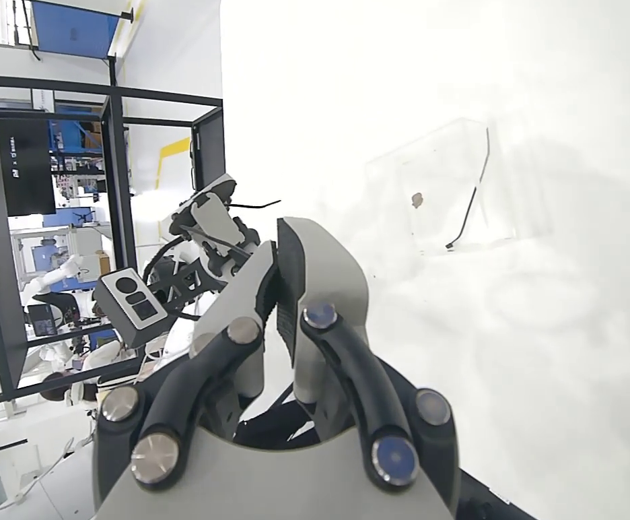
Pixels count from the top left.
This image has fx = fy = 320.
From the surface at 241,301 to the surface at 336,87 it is 13.2in.
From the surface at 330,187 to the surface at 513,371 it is 10.0in.
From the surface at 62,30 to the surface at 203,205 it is 159.5in.
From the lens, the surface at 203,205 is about 8.2in away.
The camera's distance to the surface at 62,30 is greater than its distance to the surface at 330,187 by 87.5in.
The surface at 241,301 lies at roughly 3.8in from the camera.
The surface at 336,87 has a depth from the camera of 13.9in.
